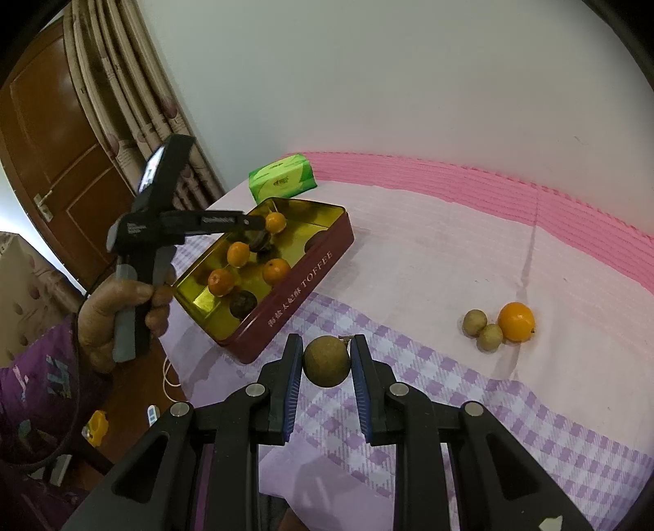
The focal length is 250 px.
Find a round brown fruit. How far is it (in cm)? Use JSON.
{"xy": [325, 360], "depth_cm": 10.6}
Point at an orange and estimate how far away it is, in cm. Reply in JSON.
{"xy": [516, 321], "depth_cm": 17.9}
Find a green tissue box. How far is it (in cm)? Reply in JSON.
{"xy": [287, 177], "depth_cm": 47.4}
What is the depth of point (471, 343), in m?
0.208
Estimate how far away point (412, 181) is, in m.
0.422
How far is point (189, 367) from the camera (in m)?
0.283
